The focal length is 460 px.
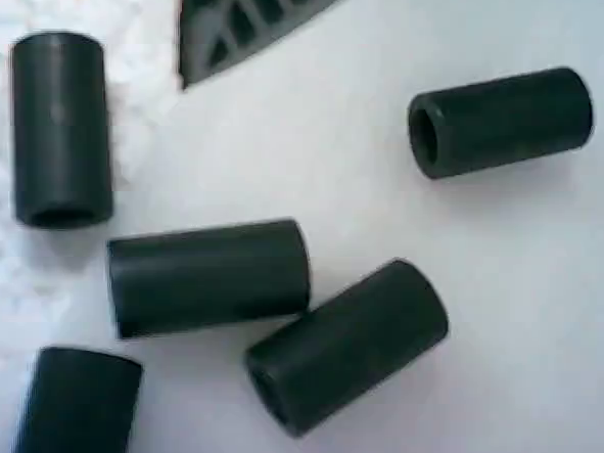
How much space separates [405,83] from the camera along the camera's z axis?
200 millimetres

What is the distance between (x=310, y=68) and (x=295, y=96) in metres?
0.013

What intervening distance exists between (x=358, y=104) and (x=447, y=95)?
4.4 centimetres

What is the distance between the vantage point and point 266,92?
0.204m

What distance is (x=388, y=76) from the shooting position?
19.9cm

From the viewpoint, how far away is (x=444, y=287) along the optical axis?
223 mm

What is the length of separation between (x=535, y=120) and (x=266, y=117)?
0.108m

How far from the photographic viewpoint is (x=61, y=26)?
19.9 cm

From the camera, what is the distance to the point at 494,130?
17.0 centimetres

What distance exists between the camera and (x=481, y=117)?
16.8 cm

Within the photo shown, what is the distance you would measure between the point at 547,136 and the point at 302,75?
3.95 inches

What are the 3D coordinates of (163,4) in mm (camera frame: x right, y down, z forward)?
(-59, -94, 195)

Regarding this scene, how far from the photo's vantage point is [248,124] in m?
0.208

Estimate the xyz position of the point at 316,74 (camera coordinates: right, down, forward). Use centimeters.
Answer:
(0.6, -6.6, 20.1)
